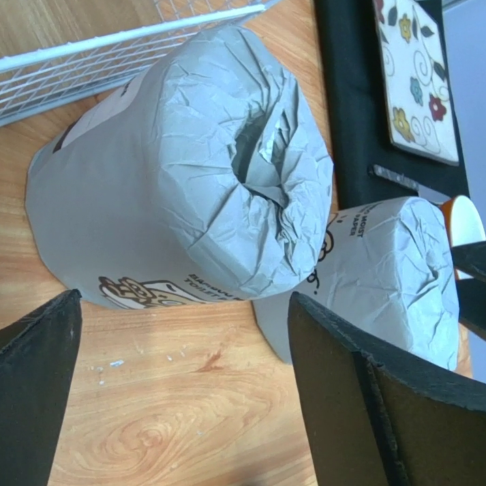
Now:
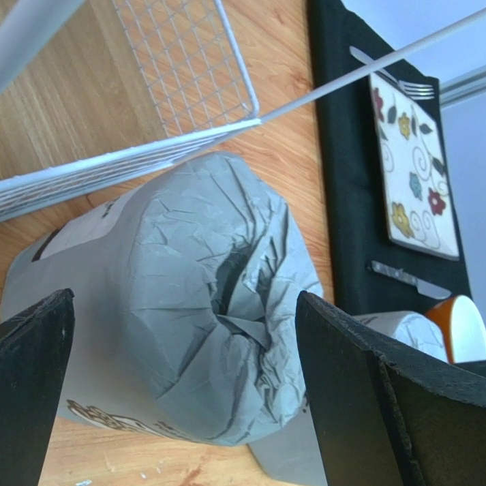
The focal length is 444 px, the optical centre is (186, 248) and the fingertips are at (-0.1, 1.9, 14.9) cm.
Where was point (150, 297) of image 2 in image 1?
[178, 154]
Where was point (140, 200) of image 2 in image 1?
[159, 68]
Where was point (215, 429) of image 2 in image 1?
[242, 277]
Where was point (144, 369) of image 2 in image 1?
[174, 220]
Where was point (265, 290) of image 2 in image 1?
[279, 161]
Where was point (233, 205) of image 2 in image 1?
[247, 72]
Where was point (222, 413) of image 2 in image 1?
[248, 261]
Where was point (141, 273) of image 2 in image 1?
[167, 131]
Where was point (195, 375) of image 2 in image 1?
[223, 227]
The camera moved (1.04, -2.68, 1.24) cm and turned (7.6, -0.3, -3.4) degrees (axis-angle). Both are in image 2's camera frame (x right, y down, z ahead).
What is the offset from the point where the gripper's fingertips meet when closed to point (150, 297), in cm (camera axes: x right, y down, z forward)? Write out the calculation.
Match in image 1: (178, 154)
Lens distortion: small
With the camera's turn undone = (178, 154) rotated by (-7.6, 0.3, 3.4) degrees = (184, 214)
Parallax in y = 214 - 297 = -83 px
Pixels from centre = 214 - 248 = -34 px
Depth = (focal length * move down - pixels from centre * move ahead) / parallax = (444 * (-2.68) - (-34) * 1.24) / (-83) = (-1189.92 - (-42.16)) / (-83) = -1147.76 / (-83) = 13.8 cm
Right of the camera = (x - centre x) * depth / focal length = (150 - 186) * 13.8 / 444 = -1.1 cm
Down from the camera = (y - centre y) * depth / focal length = (297 - 248) * 13.8 / 444 = 1.5 cm
From the fingertips = (right, down, depth) - fingertips = (-1.1, 1.5, 13.8) - (-0.1, 1.9, 14.9) = (-1.0, -0.4, -1.1) cm
Between the fingers? maybe
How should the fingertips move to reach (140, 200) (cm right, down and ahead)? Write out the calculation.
Match in image 1: (159, 68)
Lens distortion: small
With the camera's turn undone = (159, 68) rotated by (-7.6, 0.3, 3.4) degrees = (171, 132)
Parallax in y = 132 - 200 = -68 px
Pixels from centre = 132 - 248 = -116 px
Depth = (focal length * move down - pixels from centre * move ahead) / parallax = (444 * (-2.68) - (-116) * 1.24) / (-68) = (-1189.92 - (-143.84)) / (-68) = -1046.08 / (-68) = 15.4 cm
Right of the camera = (x - centre x) * depth / focal length = (140 - 186) * 15.4 / 444 = -1.6 cm
Down from the camera = (y - centre y) * depth / focal length = (200 - 248) * 15.4 / 444 = -1.7 cm
From the fingertips = (right, down, depth) - fingertips = (-1.6, -1.7, 15.4) - (-0.1, 1.9, 14.9) = (-1.5, -3.6, 0.5) cm
Between the fingers? no
